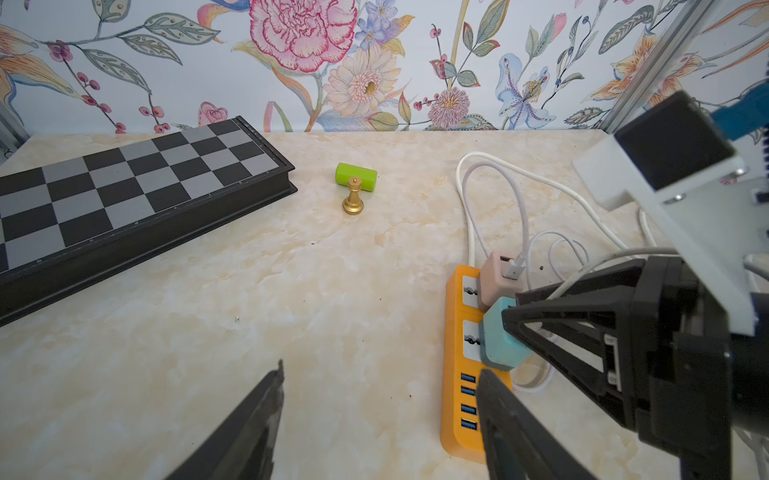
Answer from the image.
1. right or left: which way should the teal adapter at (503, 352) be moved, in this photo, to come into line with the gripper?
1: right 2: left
2: left
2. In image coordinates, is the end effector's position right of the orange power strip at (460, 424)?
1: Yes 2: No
2: No
